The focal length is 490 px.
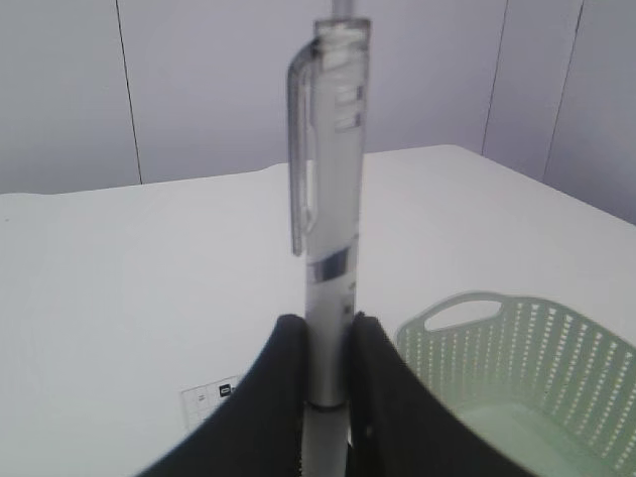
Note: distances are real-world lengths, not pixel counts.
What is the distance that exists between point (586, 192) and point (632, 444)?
677mm

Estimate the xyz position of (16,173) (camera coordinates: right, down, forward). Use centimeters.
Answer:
(-50.8, -10.9, 84.1)

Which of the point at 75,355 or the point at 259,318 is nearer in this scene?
the point at 75,355

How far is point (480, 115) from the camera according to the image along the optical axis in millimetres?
1095

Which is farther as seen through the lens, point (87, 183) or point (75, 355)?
point (87, 183)

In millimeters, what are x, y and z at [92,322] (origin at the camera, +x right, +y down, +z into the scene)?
(-215, 79, 478)

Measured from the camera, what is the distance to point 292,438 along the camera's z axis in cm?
8.5

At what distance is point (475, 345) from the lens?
1.245ft

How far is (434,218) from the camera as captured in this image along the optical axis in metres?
0.708

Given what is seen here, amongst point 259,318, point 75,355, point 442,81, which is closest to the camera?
point 75,355

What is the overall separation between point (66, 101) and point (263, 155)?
350 millimetres

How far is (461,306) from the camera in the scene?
513mm

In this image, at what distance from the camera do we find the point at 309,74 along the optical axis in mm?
91

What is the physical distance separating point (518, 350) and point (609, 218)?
446mm

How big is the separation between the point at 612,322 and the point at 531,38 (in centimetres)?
67.1

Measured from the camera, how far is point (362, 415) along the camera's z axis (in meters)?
0.097

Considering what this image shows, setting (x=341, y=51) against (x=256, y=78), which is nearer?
(x=341, y=51)

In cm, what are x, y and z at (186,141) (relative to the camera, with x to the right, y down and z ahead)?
(-24.2, -17.9, 91.2)

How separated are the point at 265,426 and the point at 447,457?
2.6 cm

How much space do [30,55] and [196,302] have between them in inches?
21.46

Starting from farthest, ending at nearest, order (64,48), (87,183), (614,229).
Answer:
(87,183) → (64,48) → (614,229)

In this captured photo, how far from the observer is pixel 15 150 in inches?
32.52

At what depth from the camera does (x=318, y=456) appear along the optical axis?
12.1 cm
